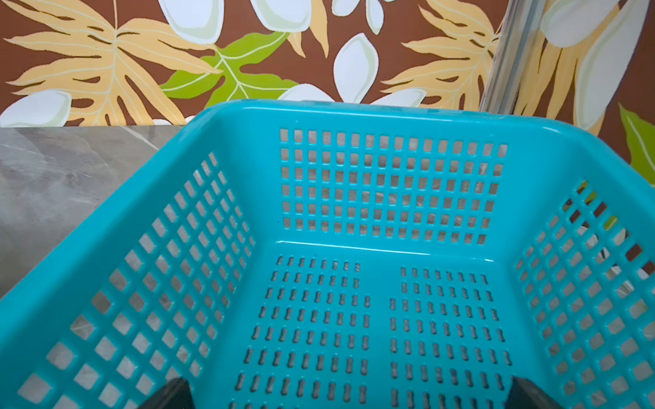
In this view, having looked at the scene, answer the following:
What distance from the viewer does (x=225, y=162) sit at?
231 mm

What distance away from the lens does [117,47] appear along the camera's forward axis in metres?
0.443

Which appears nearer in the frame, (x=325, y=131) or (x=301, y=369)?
(x=301, y=369)

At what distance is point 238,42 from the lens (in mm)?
445

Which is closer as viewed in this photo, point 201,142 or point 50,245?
point 201,142

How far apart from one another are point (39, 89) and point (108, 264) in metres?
0.477

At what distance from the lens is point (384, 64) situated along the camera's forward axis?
1.542 feet

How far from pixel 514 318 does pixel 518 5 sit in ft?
1.313

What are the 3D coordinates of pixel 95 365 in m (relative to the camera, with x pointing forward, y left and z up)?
(0.125, 0.085, -0.056)

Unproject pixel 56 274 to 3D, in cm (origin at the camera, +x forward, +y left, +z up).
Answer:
(12.0, 9.5, -2.3)

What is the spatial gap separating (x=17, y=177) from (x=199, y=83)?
224 mm

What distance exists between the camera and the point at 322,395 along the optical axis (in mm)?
183

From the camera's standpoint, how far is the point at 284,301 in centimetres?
23.4

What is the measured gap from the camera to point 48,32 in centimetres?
43.0

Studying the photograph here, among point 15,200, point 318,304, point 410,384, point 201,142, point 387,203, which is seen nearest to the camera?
point 410,384

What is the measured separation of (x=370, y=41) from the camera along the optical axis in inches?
17.78

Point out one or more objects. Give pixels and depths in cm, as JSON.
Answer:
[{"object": "teal lattice basket", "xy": [388, 122], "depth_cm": 23.0}]

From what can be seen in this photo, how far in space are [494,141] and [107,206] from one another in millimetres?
236
